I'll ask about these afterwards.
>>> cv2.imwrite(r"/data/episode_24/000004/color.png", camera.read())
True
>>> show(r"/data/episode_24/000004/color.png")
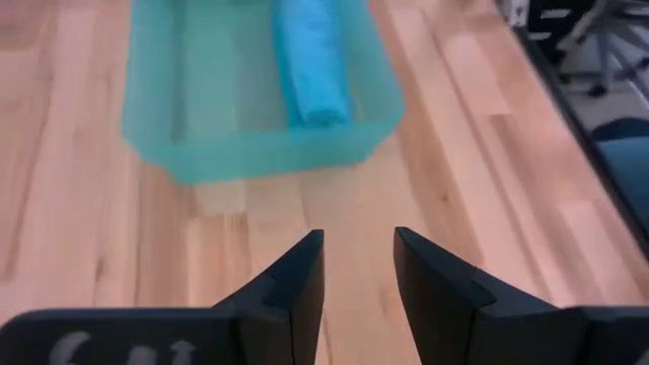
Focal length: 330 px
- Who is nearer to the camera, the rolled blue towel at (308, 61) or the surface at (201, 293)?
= surface at (201, 293)
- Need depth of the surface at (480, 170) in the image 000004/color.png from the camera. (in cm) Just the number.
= 30
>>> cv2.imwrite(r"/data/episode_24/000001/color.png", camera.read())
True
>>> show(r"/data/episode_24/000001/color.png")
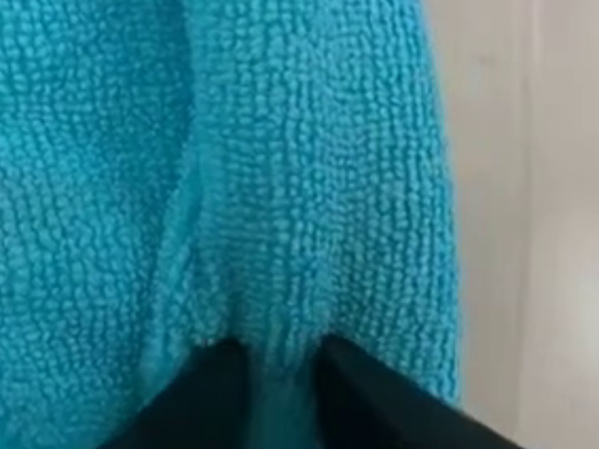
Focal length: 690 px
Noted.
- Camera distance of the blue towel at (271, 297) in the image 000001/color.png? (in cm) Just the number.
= 10
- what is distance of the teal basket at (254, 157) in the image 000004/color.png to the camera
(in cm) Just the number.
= 24
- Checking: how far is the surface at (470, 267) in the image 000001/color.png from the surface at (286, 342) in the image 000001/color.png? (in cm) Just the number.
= 6
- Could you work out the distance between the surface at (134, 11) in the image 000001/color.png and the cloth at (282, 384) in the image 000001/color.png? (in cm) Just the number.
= 6
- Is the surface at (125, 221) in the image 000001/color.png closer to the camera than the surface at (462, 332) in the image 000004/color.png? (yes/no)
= No
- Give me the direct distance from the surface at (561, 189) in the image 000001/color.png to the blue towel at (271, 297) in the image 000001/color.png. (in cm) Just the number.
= 8
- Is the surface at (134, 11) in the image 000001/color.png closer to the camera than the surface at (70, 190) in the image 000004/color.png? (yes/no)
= Yes
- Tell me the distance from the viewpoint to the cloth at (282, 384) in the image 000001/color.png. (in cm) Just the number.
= 10
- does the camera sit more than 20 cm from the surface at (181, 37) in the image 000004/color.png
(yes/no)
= Yes
